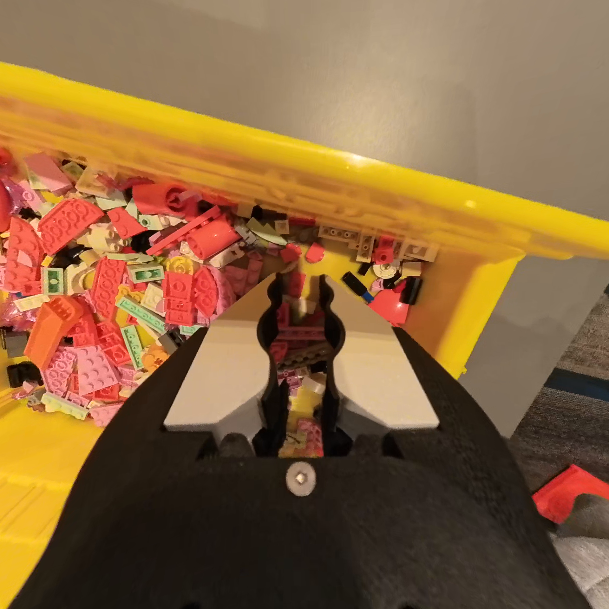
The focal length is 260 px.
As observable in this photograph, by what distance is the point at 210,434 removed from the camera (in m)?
0.062

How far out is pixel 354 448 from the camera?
0.192ft

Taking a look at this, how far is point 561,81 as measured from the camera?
0.426 feet

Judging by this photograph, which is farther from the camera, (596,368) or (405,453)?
(596,368)

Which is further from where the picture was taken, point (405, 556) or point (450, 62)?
point (450, 62)

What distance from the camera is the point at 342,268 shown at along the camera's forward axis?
0.530 feet

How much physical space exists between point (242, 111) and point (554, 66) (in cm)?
16.0

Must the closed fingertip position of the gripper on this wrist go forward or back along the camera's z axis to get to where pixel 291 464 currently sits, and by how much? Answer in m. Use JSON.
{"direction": "back", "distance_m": 0.100}

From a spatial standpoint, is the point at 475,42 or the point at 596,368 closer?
the point at 475,42

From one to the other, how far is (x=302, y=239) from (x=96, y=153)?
9.7 centimetres

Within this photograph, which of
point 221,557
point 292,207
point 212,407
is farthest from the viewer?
point 292,207

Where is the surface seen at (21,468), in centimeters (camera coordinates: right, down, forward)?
(-18.1, 10.5, 16.3)

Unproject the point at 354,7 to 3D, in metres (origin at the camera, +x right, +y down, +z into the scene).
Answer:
(0.024, -0.142, 0.122)

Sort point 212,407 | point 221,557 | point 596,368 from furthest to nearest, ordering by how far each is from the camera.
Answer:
1. point 596,368
2. point 212,407
3. point 221,557

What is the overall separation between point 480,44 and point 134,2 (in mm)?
169

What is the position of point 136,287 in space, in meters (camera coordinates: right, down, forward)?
(-0.102, -0.010, 0.155)

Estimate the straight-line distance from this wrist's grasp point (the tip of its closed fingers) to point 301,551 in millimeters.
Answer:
124

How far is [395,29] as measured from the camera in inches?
4.91

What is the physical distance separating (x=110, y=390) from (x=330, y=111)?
9.27 inches

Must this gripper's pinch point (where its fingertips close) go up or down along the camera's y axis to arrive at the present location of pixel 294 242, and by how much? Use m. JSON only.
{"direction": "up", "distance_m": 0.022}

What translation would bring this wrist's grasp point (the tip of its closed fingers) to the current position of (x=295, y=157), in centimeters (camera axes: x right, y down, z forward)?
(-0.2, -1.6, -9.8)

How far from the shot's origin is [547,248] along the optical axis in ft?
0.248

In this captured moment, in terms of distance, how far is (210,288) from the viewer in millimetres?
156

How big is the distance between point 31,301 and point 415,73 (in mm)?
266

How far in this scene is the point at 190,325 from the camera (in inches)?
6.26

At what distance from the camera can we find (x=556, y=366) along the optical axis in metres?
0.974

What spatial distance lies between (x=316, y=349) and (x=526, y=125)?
0.171m
